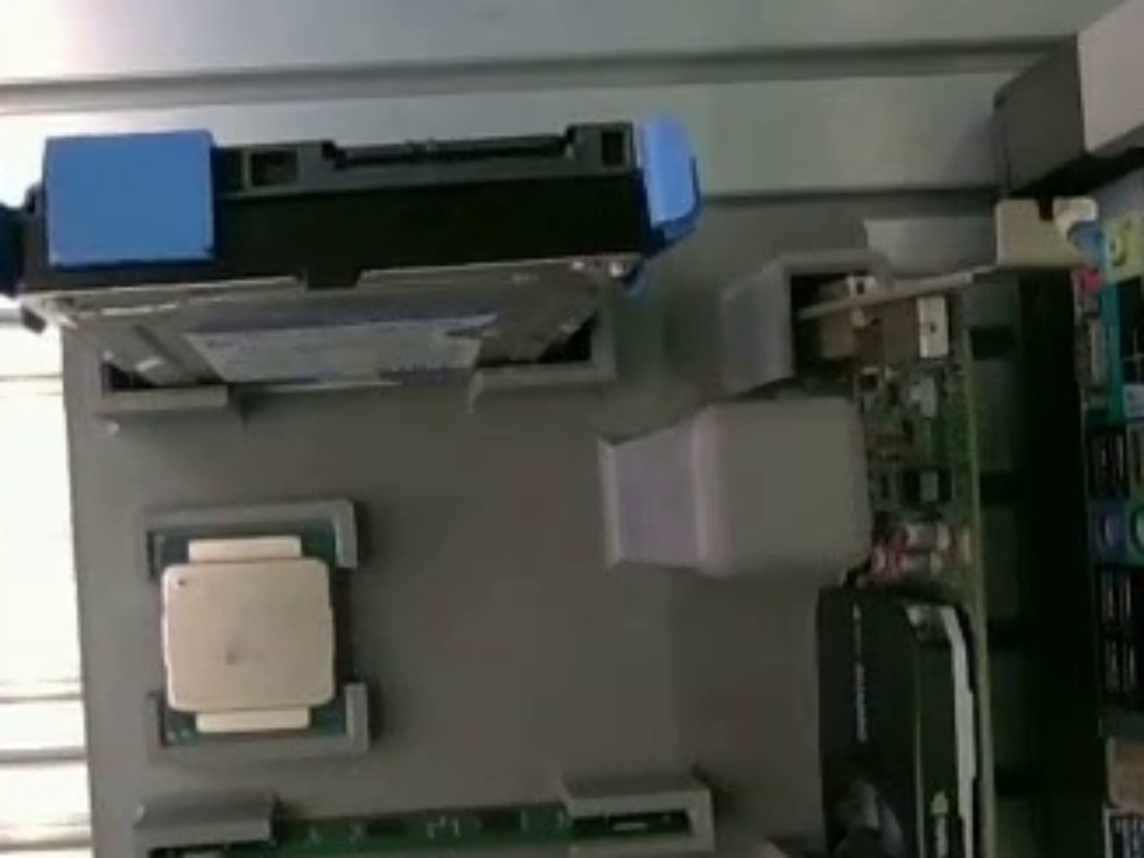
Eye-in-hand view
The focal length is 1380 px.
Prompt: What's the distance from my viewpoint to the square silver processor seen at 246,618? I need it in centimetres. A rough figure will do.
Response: 35 cm

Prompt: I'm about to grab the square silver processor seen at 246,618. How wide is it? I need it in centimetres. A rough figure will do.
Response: 4 cm

